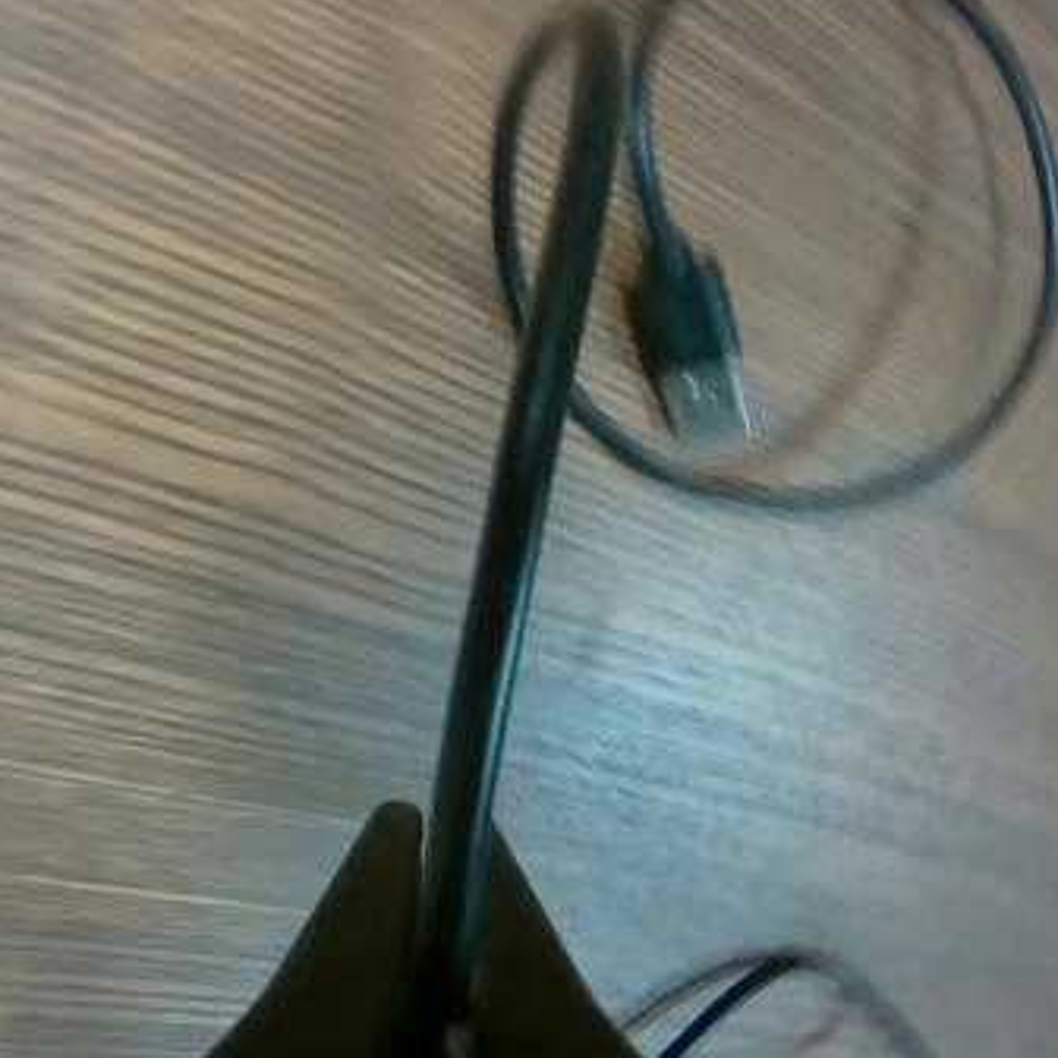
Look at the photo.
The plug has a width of 16mm.
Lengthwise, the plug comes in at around 37mm.
